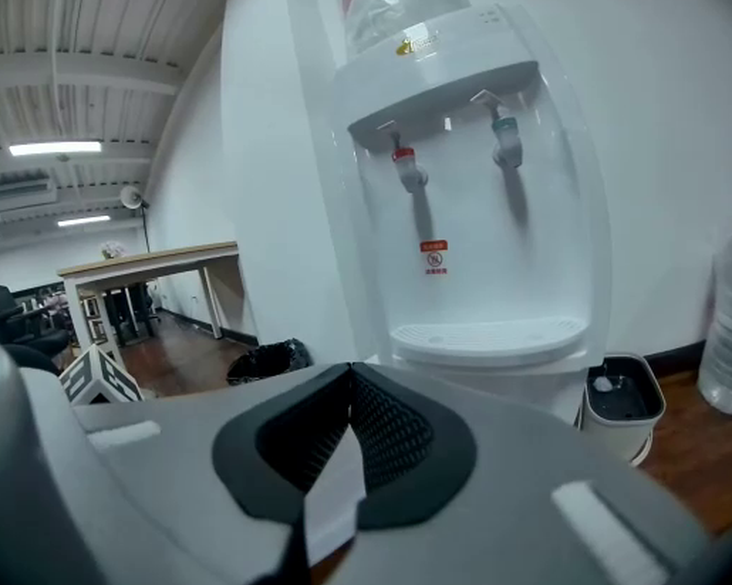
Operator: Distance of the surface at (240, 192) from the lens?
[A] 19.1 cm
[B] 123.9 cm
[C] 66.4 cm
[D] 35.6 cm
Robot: C
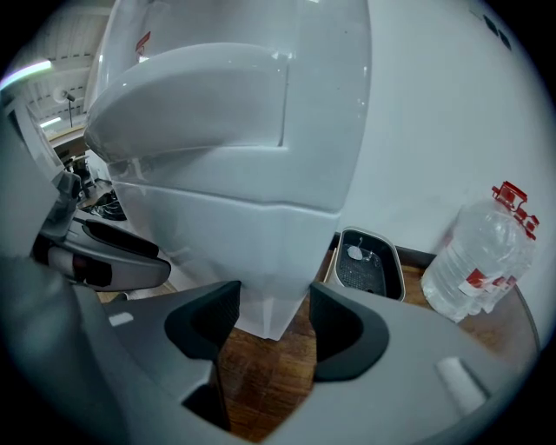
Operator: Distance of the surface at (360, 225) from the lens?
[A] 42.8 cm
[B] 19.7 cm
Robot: A
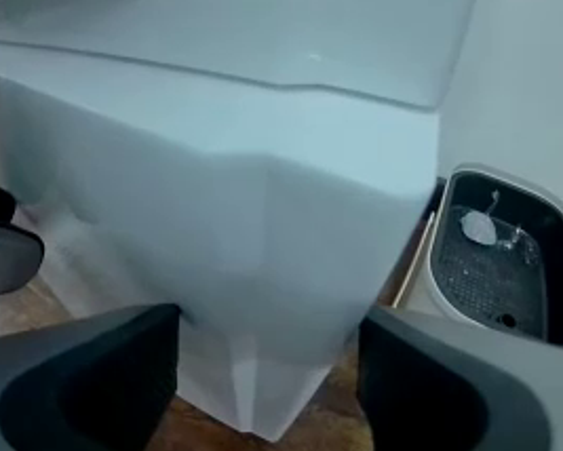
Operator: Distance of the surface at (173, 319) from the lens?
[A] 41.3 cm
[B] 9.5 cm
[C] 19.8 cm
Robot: B
